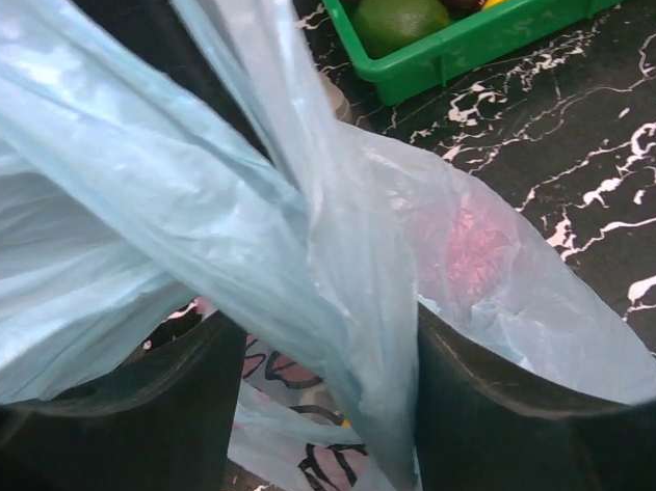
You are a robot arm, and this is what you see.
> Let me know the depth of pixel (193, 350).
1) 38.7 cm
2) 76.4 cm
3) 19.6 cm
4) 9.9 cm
4
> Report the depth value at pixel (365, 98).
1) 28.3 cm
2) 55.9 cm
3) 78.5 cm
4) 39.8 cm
4
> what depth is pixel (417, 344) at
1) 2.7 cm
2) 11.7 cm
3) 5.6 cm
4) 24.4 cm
2
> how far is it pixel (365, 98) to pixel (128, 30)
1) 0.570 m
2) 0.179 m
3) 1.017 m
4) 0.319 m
4
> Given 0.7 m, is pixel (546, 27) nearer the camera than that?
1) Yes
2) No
1
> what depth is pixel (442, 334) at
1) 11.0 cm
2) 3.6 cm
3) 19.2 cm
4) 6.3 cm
1
